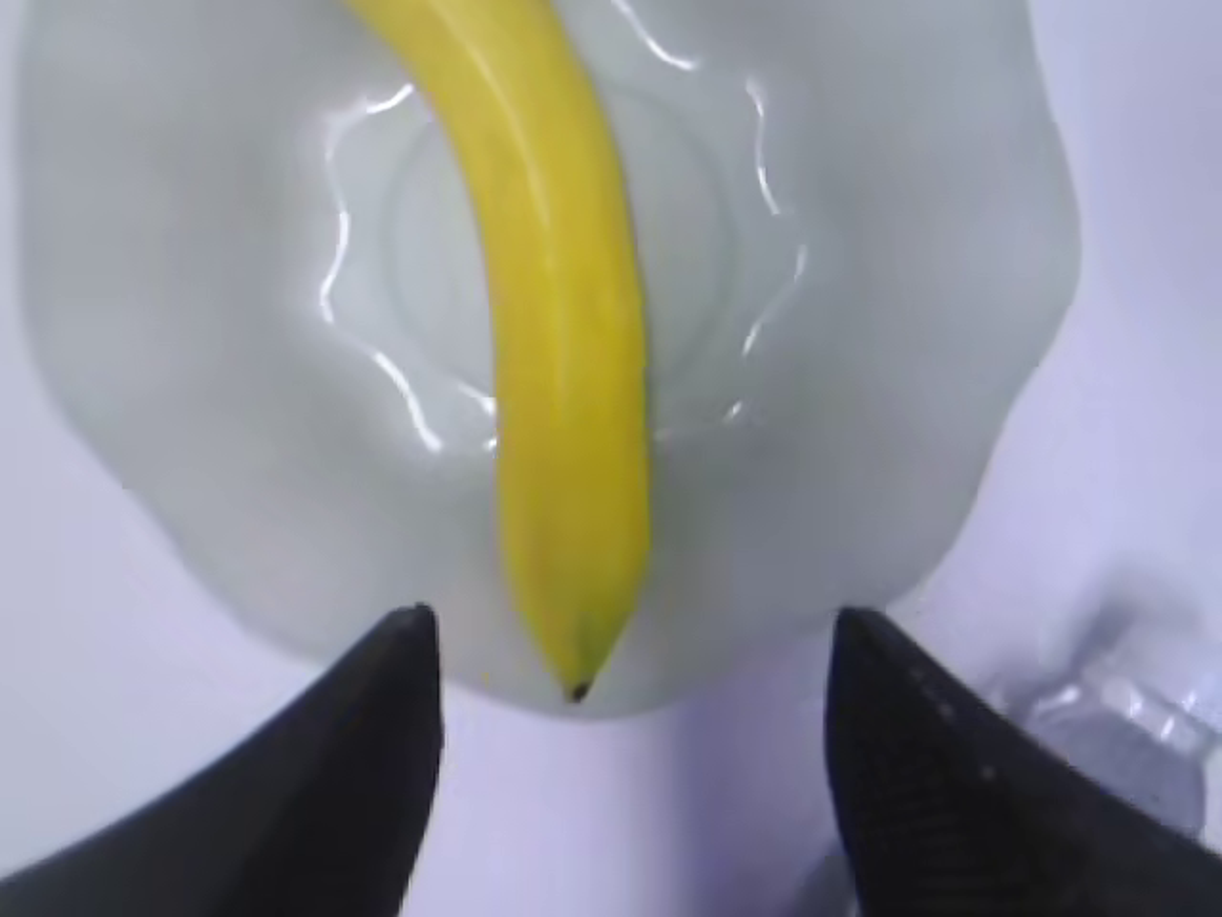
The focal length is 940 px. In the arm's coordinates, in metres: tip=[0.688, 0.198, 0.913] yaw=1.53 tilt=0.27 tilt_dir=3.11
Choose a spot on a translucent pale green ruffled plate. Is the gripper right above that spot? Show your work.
Translucent pale green ruffled plate: at (193, 383)
Where the gripper would land: (626, 528)
Gap right in the picture ≈ -0.098 m
Gap up in the picture ≈ 0.032 m
Picture right, in the arm's axes = (cos(yaw), sin(yaw)) = (cos(1.53), sin(1.53)) = (0.041, 0.999)
Picture up, in the arm's axes = (-sin(yaw), cos(yaw)) = (-0.999, 0.041)
Move = gap right × picture right + gap up × picture up = -0.098 × (0.041, 0.999) + 0.032 × (-0.999, 0.041) = (-0.036, -0.097) m
Target = tip + move = (0.688, 0.198) + (-0.036, -0.097) = (0.652, 0.101) m
Distance to move = √((-0.036)² + (-0.097)²) = 0.103 m
Lined up (within 0.02 m)? 0.103 ≥ 0.02, so no
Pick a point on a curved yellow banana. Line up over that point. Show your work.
Curved yellow banana: at (568, 365)
Where the gripper would land: (626, 528)
Gap right in the picture ≈ -0.012 m
Gap up in the picture ≈ 0.037 m
Picture right, in the arm's axes = (cos(yaw), sin(yaw)) = (cos(1.53), sin(1.53)) = (0.041, 0.999)
Picture up, in the arm's axes = (-sin(yaw), cos(yaw)) = (-0.999, 0.041)
Move = gap right × picture right + gap up × picture up = -0.012 × (0.041, 0.999) + 0.037 × (-0.999, 0.041) = (-0.037, -0.010) m
Target = tip + move = (0.688, 0.198) + (-0.037, -0.010) = (0.651, 0.188) m
Distance to move = √((-0.037)² + (-0.010)²) = 0.038 m
Lined up before moving (within 0.02 m)? 0.038 ≥ 0.02, so no
